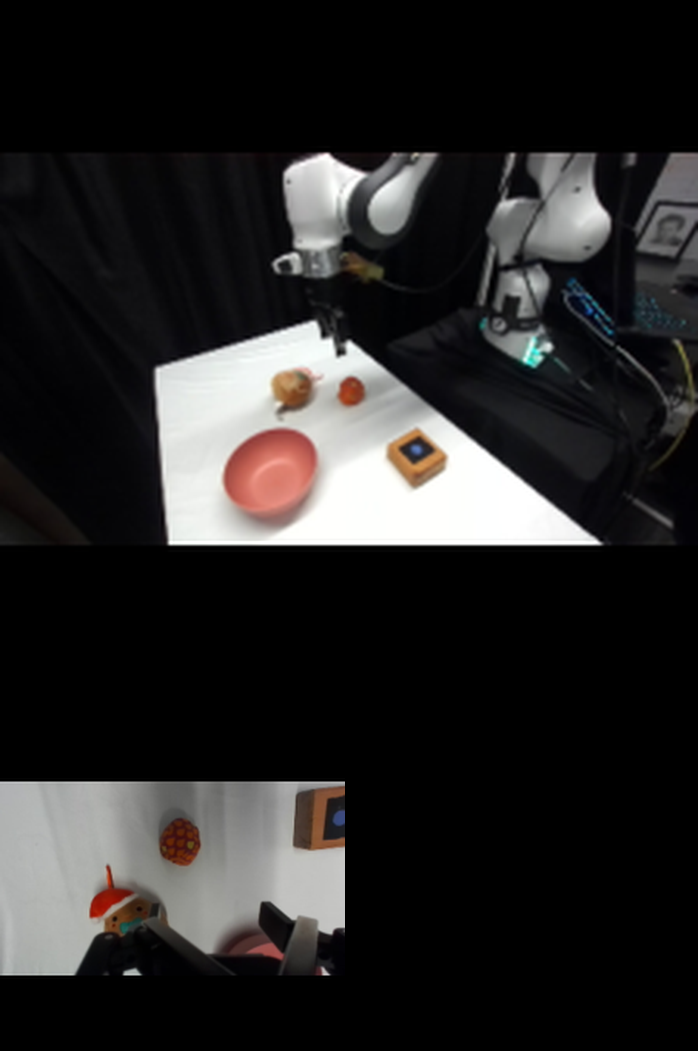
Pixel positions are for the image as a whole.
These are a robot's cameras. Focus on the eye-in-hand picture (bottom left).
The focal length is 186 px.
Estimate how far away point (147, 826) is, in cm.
30.6
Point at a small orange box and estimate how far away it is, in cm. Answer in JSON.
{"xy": [319, 819], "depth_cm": 27.7}
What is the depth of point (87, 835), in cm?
30.6
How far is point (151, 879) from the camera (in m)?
0.33
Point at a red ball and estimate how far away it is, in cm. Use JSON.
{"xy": [180, 842], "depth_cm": 25.9}
